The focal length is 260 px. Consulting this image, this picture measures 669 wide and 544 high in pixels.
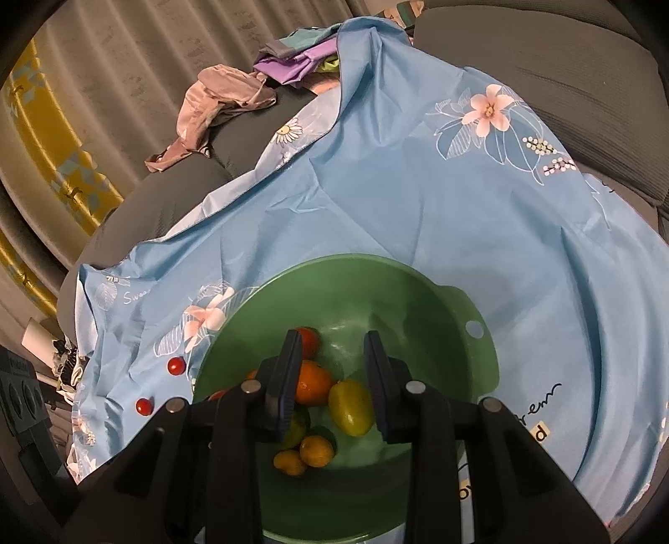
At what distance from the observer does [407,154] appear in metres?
0.420

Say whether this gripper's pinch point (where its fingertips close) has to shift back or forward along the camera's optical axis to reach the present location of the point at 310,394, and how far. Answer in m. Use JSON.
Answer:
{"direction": "forward", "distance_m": 0.054}

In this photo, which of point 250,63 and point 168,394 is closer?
point 168,394

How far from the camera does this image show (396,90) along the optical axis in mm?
434

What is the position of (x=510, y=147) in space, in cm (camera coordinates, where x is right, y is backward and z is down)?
(26.9, -29.2, -19.5)

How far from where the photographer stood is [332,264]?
0.204 metres

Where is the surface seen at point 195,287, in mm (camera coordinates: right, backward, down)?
(-247, -408, 24)

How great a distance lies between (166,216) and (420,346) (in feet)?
1.926

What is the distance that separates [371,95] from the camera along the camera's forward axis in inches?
17.43

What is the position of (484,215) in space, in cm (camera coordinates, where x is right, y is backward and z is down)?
(18.6, -27.6, -7.3)

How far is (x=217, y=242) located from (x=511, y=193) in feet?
1.663

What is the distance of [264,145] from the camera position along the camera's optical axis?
1.629ft

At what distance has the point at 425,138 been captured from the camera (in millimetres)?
409

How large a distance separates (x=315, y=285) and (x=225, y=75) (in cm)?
50.5

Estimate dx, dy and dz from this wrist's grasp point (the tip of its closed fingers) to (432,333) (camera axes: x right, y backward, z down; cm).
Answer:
(6.6, -3.7, 0.4)

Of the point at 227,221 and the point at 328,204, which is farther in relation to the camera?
the point at 227,221

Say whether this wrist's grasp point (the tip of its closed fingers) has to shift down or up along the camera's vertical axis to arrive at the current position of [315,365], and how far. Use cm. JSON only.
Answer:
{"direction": "down", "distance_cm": 3.7}

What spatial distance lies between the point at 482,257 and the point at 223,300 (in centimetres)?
30.4

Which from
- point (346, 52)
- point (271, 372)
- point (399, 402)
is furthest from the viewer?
point (346, 52)

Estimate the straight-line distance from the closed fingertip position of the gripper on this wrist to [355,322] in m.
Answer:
0.104

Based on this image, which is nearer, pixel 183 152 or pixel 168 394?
pixel 168 394

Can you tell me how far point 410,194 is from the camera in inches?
13.82

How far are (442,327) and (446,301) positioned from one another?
20mm

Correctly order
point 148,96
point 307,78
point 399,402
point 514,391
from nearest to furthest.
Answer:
point 399,402, point 514,391, point 307,78, point 148,96

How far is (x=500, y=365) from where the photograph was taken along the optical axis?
0.169 meters

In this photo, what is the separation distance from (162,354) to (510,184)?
556 mm

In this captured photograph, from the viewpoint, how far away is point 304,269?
212mm
